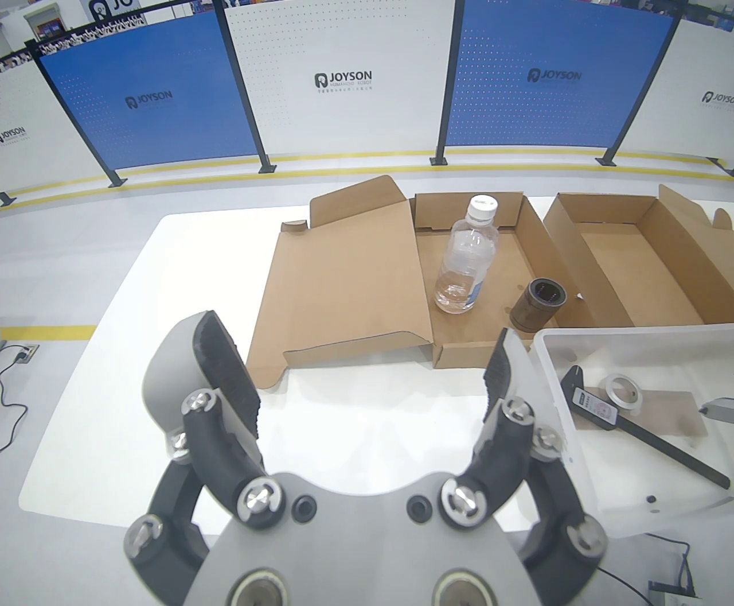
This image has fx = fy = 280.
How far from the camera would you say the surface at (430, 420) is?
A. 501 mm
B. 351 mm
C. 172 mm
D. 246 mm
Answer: B
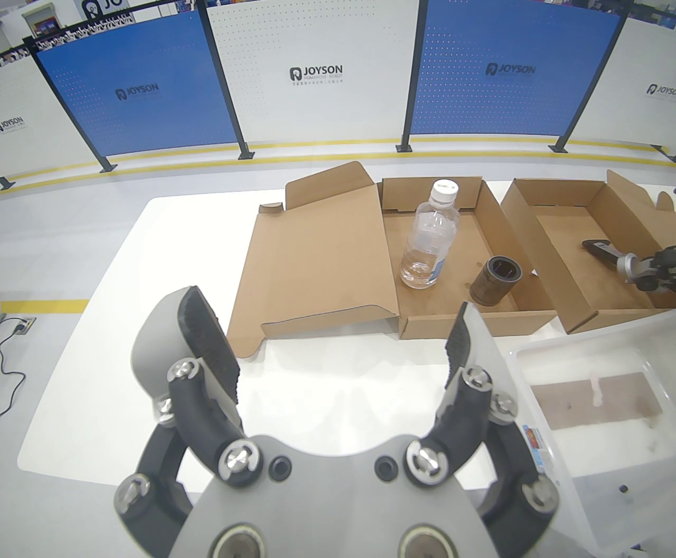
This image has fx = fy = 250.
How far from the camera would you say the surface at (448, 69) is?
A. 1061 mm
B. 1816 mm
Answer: B
